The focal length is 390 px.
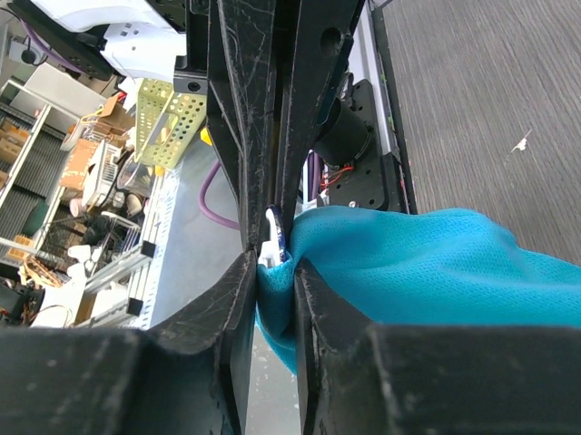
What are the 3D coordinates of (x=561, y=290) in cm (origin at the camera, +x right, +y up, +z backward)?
(10.1, -2.7, -14.7)

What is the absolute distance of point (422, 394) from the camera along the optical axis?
0.031m

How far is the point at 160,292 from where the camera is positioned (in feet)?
2.210

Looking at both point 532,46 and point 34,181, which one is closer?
point 532,46

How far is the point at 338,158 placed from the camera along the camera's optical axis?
0.442 meters

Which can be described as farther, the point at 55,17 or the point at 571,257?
the point at 55,17

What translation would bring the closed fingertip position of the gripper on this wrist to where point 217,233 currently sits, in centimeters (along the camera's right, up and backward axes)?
(-11.0, -0.8, -47.2)

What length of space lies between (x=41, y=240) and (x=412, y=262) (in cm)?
381.9

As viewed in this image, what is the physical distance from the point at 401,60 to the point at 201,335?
49.3 centimetres

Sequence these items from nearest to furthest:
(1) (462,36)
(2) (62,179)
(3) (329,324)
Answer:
(3) (329,324)
(1) (462,36)
(2) (62,179)

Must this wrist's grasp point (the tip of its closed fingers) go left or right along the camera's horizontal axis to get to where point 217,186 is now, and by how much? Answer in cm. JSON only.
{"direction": "left", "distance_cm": 12.2}

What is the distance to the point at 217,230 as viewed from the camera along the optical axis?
2.050 feet

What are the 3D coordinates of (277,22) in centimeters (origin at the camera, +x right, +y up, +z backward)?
(-0.5, 6.9, -13.8)

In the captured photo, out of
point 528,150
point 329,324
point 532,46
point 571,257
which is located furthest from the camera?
point 532,46

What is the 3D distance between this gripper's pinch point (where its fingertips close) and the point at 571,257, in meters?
0.236

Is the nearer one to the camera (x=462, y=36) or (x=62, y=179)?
(x=462, y=36)

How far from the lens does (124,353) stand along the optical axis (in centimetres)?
3.3

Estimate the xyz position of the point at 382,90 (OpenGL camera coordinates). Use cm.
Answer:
(11.3, 15.6, -48.3)

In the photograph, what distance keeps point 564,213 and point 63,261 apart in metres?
3.512

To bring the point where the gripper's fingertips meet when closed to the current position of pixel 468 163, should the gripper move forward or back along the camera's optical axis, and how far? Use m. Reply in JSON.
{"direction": "forward", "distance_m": 0.212}

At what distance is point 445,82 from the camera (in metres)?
0.423

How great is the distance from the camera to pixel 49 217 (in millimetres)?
3468

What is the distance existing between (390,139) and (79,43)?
13.94 inches

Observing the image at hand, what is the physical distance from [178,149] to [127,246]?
2.087 meters

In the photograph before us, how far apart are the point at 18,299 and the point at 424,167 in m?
0.860

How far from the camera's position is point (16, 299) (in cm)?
81.5

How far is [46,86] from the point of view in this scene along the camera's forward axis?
3.904 m
